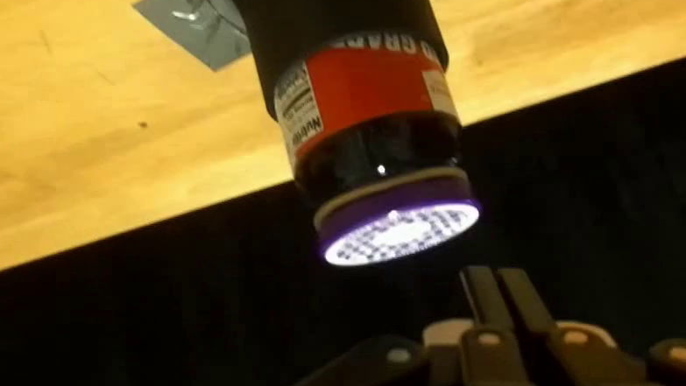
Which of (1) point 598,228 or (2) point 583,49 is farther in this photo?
(1) point 598,228

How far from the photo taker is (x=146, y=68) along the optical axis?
0.349 m

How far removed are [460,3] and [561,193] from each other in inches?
17.88

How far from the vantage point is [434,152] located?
24.1 cm

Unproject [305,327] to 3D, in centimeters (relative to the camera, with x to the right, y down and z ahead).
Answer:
(-4.6, 16.7, 79.3)

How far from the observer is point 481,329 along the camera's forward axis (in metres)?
0.129

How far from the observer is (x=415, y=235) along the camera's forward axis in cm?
25.3

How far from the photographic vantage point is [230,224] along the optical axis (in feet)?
2.856

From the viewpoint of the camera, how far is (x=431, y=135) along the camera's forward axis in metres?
0.242

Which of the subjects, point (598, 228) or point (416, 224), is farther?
point (598, 228)

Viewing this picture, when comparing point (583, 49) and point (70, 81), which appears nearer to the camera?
point (70, 81)

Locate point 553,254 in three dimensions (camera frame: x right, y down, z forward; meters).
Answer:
(0.247, 0.072, 0.739)

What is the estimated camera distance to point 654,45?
480 mm

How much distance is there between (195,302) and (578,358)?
770mm

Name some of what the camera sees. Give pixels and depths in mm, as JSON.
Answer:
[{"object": "cup", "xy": [374, 105], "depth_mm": 238}]

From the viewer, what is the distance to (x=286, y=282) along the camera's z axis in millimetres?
821

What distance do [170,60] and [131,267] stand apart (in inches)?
23.52

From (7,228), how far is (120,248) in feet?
1.387
